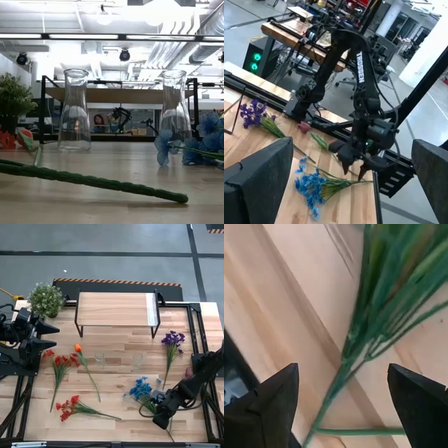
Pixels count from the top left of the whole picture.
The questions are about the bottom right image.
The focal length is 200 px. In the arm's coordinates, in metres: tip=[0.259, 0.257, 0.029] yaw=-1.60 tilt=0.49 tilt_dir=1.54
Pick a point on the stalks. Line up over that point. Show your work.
Stalks: at (374, 323)
Spot straight below the gripper: (366, 347)
Gap right in the image ≈ 0.003 m
Gap up in the image ≈ 0.018 m
Image right, in the arm's axes = (cos(yaw), sin(yaw)) = (cos(-1.60), sin(-1.60)) = (-0.029, -1.000)
Image up, in the arm's axes = (-sin(yaw), cos(yaw)) = (1.000, -0.029)
Move = gap right × image right + gap up × image up = 0.003 × (-0.029, -1.000) + 0.018 × (1.000, -0.029) = (0.018, -0.004) m
New position = tip + move = (0.259, 0.257) + (0.018, -0.004) = (0.277, 0.253) m
Distance to move = √(0.018² + (-0.004)²) = 0.018 m
Already lined up (within 0.02 m)? 0.018 < 0.02, so yes
